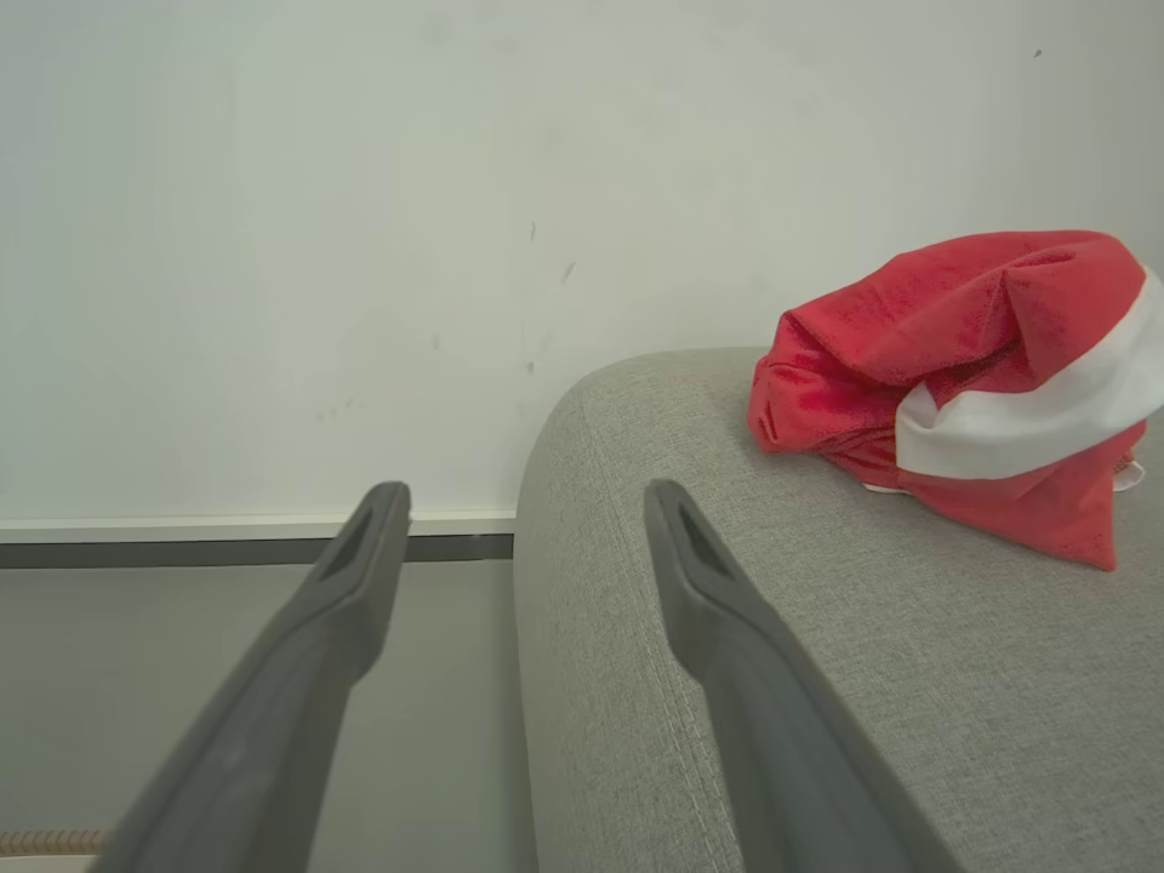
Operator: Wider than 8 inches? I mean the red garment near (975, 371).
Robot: no
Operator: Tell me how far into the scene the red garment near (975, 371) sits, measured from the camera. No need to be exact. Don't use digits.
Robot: eight inches
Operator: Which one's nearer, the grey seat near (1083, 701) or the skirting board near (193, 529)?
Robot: the grey seat
